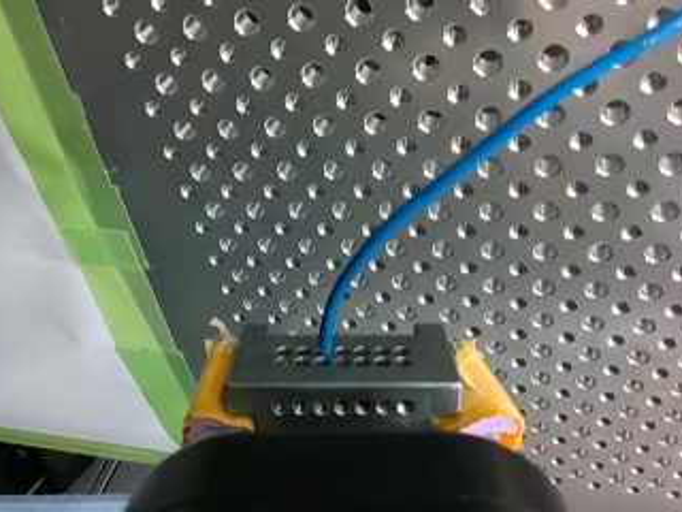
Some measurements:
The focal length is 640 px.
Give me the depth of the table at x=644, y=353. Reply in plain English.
The estimated depth of the table at x=644, y=353 from the camera is 28.4 centimeters.

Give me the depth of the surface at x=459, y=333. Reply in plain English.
The estimated depth of the surface at x=459, y=333 from the camera is 30.3 centimeters.

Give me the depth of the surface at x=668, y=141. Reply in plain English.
The estimated depth of the surface at x=668, y=141 from the camera is 21.7 centimeters.

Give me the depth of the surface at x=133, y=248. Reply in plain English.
The estimated depth of the surface at x=133, y=248 from the camera is 32.0 centimeters.

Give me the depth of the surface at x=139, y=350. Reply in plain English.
The estimated depth of the surface at x=139, y=350 from the camera is 38.2 centimeters.

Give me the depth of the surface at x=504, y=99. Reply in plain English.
The estimated depth of the surface at x=504, y=99 from the camera is 22.1 centimeters.

